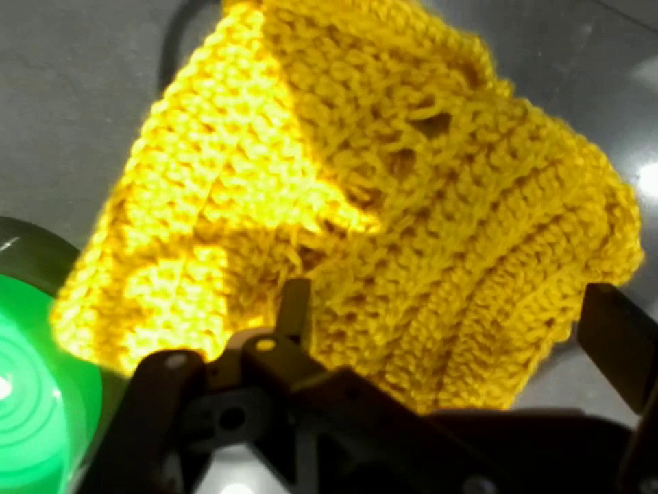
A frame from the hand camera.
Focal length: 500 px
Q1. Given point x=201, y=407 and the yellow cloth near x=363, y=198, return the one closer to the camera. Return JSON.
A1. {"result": "point x=201, y=407"}

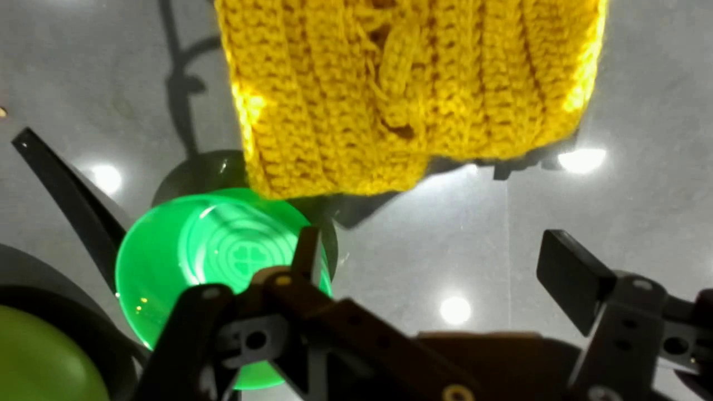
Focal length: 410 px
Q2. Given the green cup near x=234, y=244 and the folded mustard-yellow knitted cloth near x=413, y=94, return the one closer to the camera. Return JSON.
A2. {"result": "folded mustard-yellow knitted cloth"}

